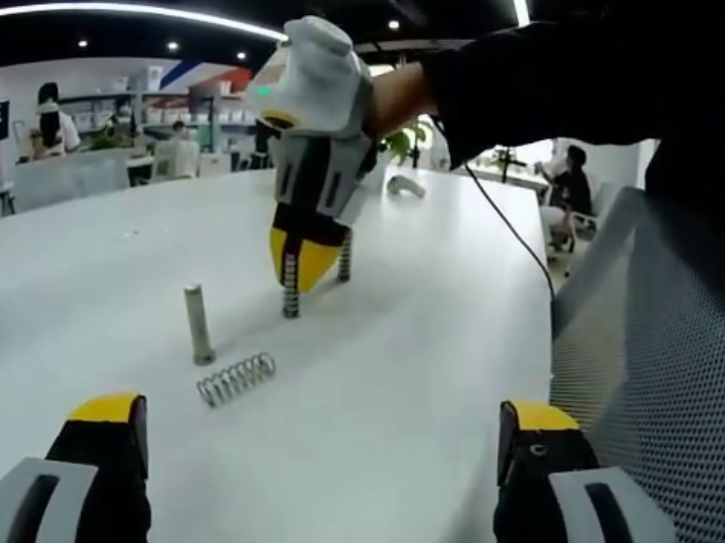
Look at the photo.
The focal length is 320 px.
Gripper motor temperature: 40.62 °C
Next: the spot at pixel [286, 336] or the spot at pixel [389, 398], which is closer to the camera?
spot at pixel [389, 398]
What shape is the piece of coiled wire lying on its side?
A cylindrical helix
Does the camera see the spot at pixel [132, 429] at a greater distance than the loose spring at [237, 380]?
no
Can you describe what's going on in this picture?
A person in a dark sleeve is using a white, grey and yellow hand-held gripper at a white table, with its tip at one of the upright metal pieces. A metal pin and a spring are nearby, and two more yellow-tipped jaws show at the bottom of the view. Behind the table is a busy indoor workspace with several people and shelves.
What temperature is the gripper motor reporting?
40.62 °C
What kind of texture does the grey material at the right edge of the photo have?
It has a fine mesh texture with lots of tiny holes.
